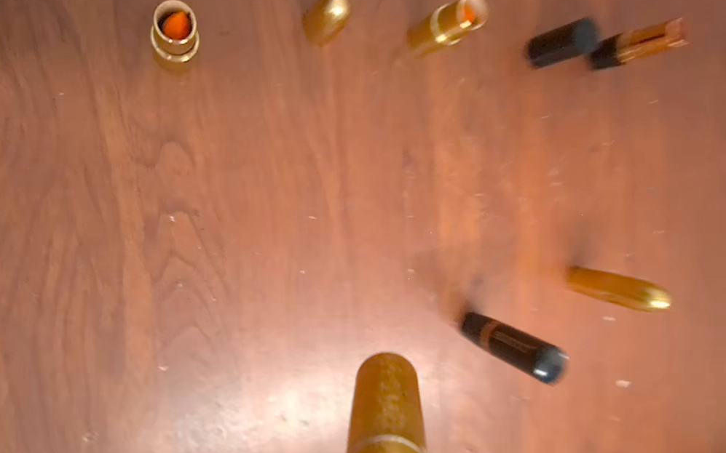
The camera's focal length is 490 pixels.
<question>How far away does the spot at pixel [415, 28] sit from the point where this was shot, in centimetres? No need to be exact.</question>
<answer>29 cm</answer>
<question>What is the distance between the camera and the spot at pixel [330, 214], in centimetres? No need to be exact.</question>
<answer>29 cm</answer>
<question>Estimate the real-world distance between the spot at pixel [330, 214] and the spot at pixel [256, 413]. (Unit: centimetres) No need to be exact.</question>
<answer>11 cm</answer>
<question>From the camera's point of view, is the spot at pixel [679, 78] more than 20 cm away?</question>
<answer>yes</answer>
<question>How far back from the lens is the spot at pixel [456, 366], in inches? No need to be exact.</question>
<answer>13 in</answer>
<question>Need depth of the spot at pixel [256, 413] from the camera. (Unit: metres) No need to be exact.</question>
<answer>0.29 m</answer>
